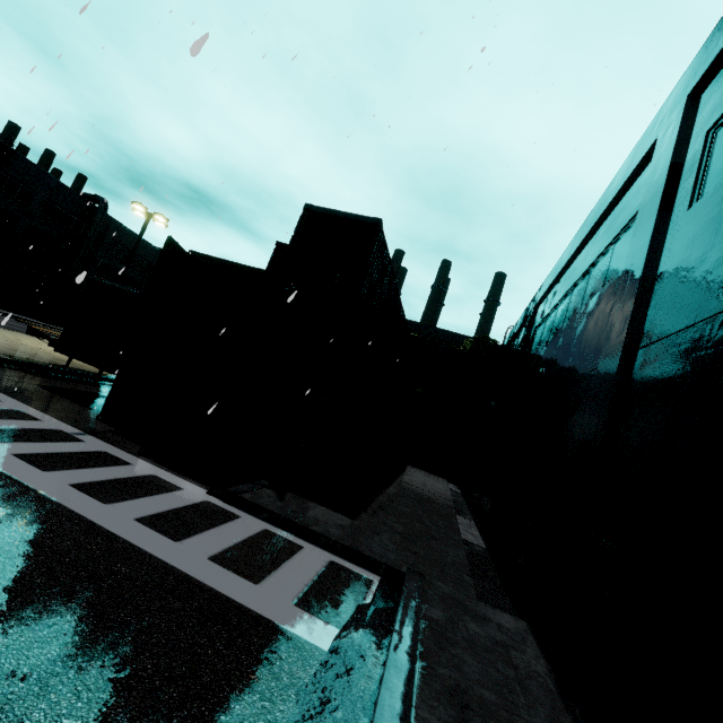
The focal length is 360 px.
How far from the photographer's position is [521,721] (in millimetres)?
3762

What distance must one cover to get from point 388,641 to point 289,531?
3.13 meters

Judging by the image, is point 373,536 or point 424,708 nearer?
point 424,708

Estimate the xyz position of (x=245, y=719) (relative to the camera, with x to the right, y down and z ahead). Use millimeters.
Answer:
(-965, 2981, 3014)

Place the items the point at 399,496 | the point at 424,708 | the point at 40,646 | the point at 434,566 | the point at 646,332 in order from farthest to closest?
the point at 399,496
the point at 434,566
the point at 646,332
the point at 424,708
the point at 40,646

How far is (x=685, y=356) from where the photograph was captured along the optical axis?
462cm

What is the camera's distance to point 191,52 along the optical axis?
1368 mm

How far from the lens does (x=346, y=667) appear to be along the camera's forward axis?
154 inches

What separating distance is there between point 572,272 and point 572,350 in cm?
436

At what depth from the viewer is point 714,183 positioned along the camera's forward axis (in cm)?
548

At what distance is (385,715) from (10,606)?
139 inches

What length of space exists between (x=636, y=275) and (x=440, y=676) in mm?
6841

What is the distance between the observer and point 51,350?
63.8 ft

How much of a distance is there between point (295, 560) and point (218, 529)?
4.74 ft

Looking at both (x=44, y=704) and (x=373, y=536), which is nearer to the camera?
(x=44, y=704)

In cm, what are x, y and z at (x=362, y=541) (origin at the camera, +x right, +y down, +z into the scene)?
(1, 369, 741)

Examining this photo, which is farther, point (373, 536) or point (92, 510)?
point (373, 536)

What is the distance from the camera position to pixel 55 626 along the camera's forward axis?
10.6 feet

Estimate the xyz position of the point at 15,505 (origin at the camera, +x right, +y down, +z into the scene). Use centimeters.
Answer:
(-464, 193, 484)

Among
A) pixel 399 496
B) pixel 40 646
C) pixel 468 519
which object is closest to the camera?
pixel 40 646

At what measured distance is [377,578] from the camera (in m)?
6.55

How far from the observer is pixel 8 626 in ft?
10.1

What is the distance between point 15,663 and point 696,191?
997cm
